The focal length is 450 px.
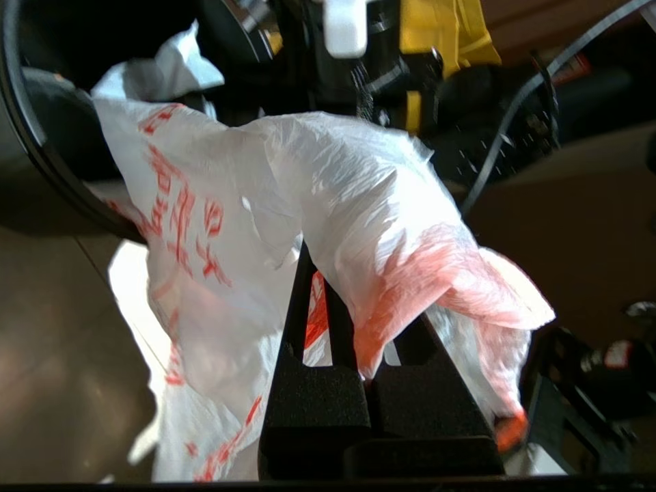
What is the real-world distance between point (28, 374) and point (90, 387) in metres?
0.074

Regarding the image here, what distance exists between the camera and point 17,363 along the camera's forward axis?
46.5 centimetres

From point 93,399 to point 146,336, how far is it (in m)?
0.100

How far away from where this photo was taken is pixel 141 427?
574 millimetres

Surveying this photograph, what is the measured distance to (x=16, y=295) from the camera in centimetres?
47.0

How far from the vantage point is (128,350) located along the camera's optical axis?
1.863 feet

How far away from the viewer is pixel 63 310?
1.662ft

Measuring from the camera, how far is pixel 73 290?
518 millimetres

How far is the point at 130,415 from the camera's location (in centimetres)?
56.3

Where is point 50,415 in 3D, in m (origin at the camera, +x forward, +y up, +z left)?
(0.487, -0.193, 0.317)

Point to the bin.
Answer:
(1, 178)

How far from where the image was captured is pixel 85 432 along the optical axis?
516mm

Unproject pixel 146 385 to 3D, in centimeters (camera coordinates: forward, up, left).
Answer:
(58.4, -18.8, 24.5)

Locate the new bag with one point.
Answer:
(342, 206)

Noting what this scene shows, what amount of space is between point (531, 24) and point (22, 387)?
35.72 inches
